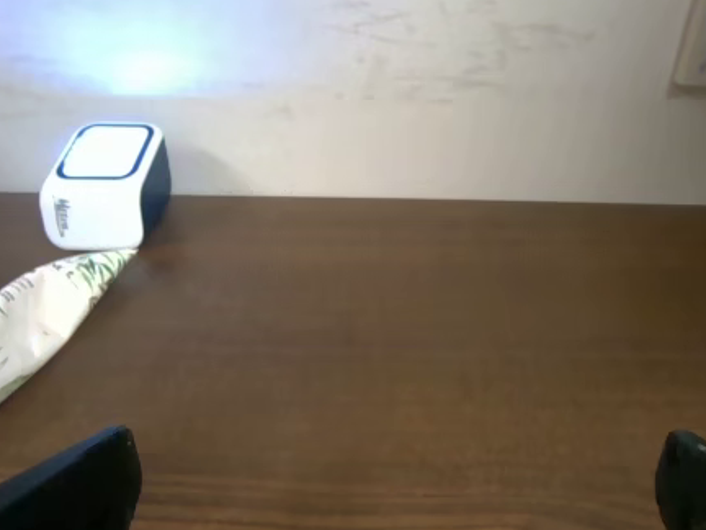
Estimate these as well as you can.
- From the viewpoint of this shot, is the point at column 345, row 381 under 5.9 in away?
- No
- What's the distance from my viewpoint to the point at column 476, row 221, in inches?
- About 22.6 in
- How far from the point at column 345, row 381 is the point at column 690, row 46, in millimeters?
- About 497 mm
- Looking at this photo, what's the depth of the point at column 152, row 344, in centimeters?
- About 39.7 cm
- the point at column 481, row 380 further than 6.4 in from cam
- Yes
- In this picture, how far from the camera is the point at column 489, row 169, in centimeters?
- About 60.6 cm
